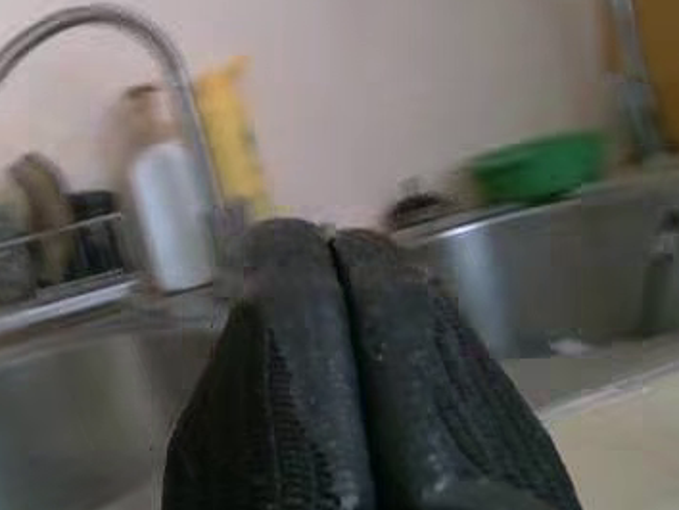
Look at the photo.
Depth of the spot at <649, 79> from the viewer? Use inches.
30.4 inches
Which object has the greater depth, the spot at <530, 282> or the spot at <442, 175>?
the spot at <442, 175>
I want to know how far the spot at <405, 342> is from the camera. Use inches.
2.7 inches
